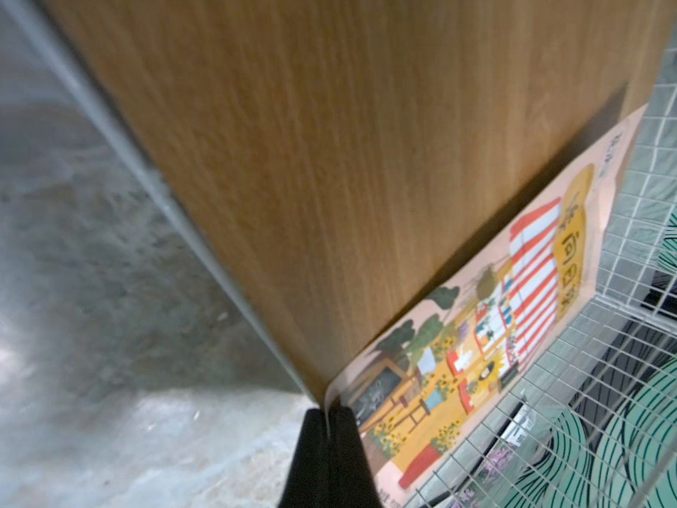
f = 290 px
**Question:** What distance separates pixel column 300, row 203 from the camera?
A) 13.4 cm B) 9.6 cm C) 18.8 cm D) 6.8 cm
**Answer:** D

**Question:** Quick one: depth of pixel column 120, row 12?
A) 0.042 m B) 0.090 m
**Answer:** A

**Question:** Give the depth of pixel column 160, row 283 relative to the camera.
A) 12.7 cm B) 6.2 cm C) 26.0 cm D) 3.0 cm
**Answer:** B

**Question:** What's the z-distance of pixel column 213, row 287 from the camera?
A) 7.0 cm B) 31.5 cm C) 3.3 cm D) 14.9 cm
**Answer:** A

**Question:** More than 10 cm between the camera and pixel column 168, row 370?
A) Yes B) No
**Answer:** B

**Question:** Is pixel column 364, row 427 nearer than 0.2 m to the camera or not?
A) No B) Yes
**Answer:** B

